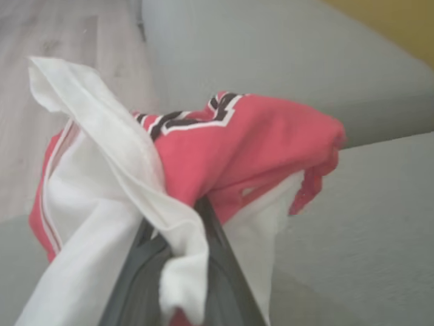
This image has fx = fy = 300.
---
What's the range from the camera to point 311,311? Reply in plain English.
In camera coordinates, point 311,311 has a depth of 274 millimetres.
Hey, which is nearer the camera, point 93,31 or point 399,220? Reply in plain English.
Between point 399,220 and point 93,31, the nearer to the camera turns out to be point 399,220.
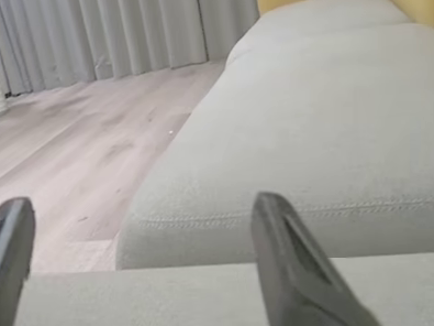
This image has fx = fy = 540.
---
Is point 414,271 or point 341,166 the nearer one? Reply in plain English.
Between point 414,271 and point 341,166, the one that comes first in depth is point 414,271.
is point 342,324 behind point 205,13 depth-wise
No
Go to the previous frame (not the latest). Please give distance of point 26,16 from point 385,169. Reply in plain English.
The distance of point 26,16 from point 385,169 is about 2474 millimetres.
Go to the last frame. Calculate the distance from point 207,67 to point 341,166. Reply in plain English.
The estimated distance from point 341,166 to point 207,67 is 2972 millimetres.
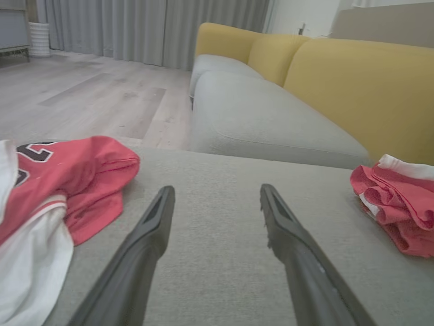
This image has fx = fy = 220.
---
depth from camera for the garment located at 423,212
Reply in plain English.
From where the picture was taken, the garment located at 423,212 is about 238 millimetres away.
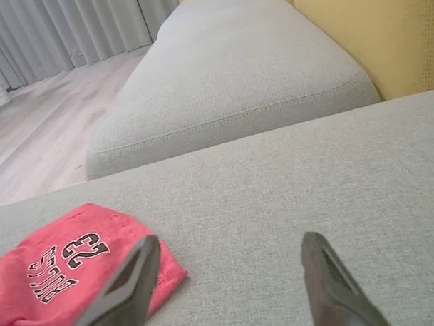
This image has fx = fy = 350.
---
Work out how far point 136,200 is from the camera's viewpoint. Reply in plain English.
In this image, the depth of point 136,200 is roughly 365 millimetres.
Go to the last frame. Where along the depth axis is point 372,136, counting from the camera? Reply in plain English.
Point 372,136 lies at roughly 346 millimetres from the camera.
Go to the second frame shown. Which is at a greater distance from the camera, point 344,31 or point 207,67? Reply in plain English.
Comparing point 207,67 and point 344,31, the more distant object is point 207,67.
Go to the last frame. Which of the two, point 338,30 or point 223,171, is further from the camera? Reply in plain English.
Depth comparison of point 338,30 and point 223,171: the farther is point 338,30.
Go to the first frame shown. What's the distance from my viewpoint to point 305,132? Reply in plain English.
Point 305,132 appears at a camera distance of 115 millimetres.
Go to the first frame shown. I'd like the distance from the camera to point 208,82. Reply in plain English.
By my estimate, point 208,82 is 635 millimetres from the camera.
